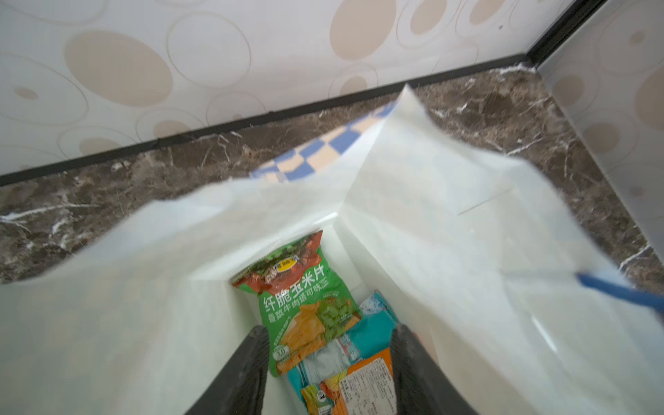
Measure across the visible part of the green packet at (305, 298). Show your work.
Real size ≈ 10.9 cm
Opposite edges: (261, 320), (342, 281)
Size in pixels = sqrt((342 - 261)^2 + (320 - 281)^2) = 90 px
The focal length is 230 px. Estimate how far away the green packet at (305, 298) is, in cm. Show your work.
Depth = focal length * real size / size in pixels = 230 * 10.9 / 90 = 27.9 cm
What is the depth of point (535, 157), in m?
0.42
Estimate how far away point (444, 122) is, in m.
0.43
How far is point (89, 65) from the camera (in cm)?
27.8
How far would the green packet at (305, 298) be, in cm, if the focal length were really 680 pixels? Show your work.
Depth = focal length * real size / size in pixels = 680 * 10.9 / 90 = 82.4 cm
